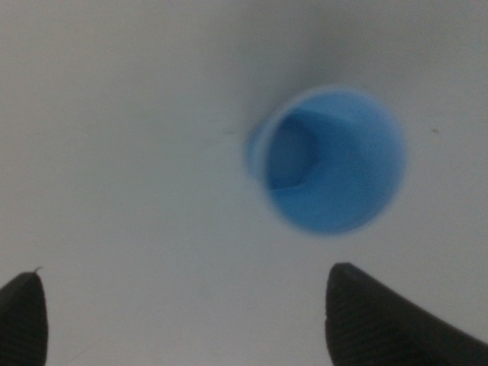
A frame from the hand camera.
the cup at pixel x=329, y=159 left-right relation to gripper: right
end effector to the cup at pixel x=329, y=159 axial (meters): 0.154
